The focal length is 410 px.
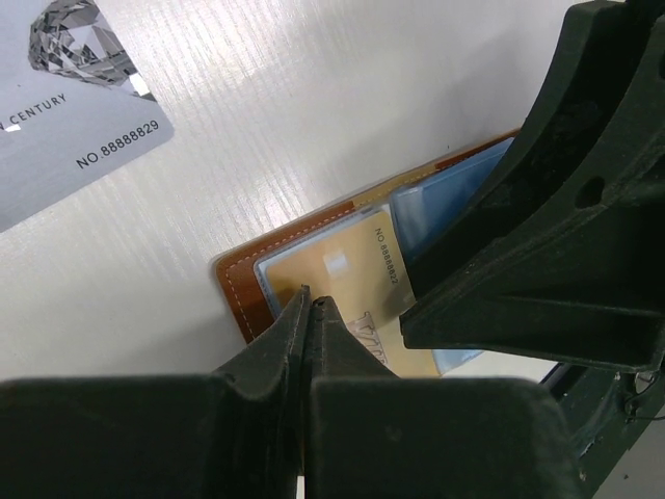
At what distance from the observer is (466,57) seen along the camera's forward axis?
17.8 cm

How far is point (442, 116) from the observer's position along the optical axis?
17.7cm

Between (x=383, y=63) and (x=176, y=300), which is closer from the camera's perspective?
(x=176, y=300)

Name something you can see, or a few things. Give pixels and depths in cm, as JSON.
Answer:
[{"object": "gold-tan card", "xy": [348, 265], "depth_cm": 15.7}, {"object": "grey card", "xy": [73, 114], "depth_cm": 11.0}]

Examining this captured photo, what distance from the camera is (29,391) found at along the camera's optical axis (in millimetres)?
33

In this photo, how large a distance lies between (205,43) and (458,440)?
0.13 metres

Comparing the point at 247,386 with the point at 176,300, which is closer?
the point at 247,386

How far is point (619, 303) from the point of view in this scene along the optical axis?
0.407 feet

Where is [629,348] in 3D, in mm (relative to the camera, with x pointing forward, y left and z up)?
(133, -97, -31)

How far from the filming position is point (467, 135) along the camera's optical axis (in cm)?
18.7

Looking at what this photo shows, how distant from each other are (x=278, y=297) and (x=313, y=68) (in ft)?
0.27

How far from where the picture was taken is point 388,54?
0.16 meters

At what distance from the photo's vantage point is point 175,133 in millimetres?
124

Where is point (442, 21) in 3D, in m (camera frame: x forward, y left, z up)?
(0.168, -0.044, 0.097)

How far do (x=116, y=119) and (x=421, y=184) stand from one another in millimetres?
110

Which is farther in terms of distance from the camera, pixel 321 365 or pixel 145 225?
pixel 145 225

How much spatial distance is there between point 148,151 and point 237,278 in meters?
0.05

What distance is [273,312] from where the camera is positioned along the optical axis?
0.15 m
